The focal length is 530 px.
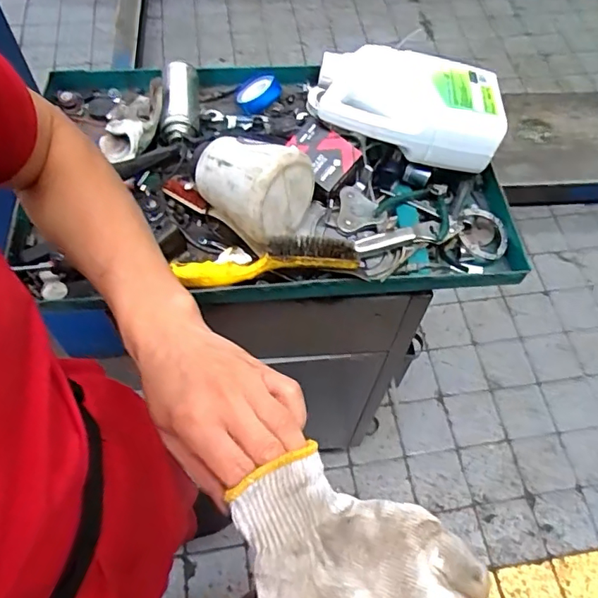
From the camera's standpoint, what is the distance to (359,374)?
0.945 metres

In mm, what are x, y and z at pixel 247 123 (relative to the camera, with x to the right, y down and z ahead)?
(-84, -286, 865)

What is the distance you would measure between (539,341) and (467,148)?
1.206 m

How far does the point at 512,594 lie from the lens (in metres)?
1.339

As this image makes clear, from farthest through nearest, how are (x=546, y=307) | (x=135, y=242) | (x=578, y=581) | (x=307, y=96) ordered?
(x=546, y=307)
(x=578, y=581)
(x=307, y=96)
(x=135, y=242)

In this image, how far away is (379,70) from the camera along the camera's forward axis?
75.0 centimetres

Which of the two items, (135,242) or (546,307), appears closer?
(135,242)

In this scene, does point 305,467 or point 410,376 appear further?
point 410,376

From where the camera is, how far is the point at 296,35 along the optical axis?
2507 millimetres

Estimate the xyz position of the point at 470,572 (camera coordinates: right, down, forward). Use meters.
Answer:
(0.114, 0.182, 0.354)

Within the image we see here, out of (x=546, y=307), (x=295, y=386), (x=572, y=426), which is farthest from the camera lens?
(x=546, y=307)

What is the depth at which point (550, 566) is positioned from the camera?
4.531ft

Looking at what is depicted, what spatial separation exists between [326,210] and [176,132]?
0.858ft

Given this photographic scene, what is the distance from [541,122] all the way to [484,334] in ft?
3.144

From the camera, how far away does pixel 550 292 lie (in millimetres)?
1825

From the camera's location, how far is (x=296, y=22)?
2.526 m

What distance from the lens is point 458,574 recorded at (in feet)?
1.144

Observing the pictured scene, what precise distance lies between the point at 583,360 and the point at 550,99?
1094mm

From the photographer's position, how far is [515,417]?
1577 mm

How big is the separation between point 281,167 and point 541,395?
1.314 m

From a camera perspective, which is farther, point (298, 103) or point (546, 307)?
point (546, 307)

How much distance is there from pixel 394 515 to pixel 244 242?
46.1cm

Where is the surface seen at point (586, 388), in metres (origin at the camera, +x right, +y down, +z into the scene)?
(0.889, 0.278, 1.643)
